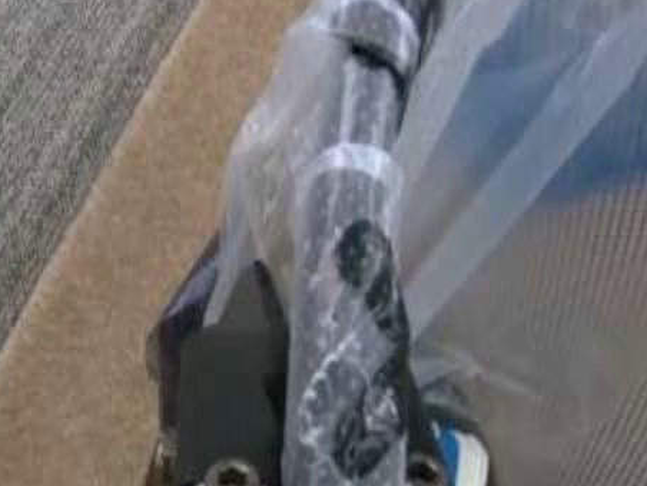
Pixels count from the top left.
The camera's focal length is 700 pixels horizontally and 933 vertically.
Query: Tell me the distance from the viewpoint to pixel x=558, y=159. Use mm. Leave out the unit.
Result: 226
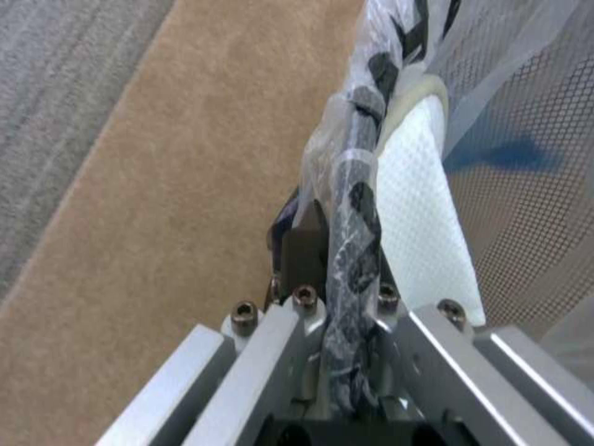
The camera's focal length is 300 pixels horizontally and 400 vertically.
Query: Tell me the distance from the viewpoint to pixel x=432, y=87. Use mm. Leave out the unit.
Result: 144
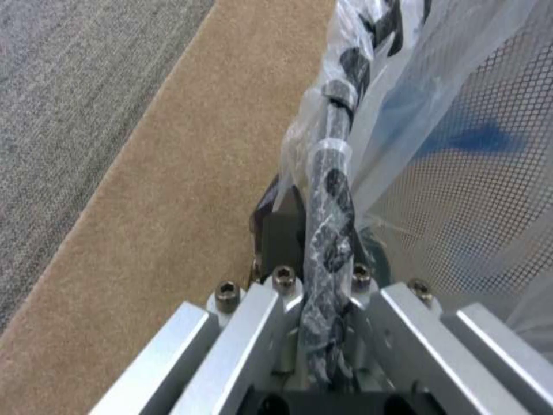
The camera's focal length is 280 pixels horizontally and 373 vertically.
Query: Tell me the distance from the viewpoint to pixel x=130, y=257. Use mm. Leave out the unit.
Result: 394
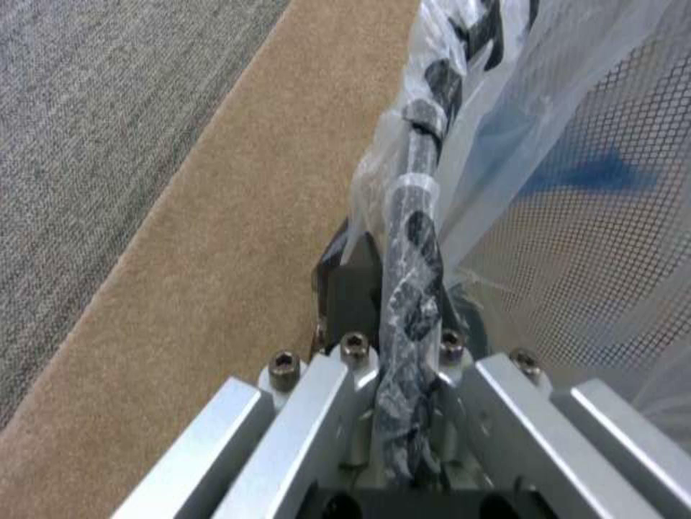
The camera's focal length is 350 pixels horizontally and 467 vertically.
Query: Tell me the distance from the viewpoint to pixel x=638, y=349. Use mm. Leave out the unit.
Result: 189
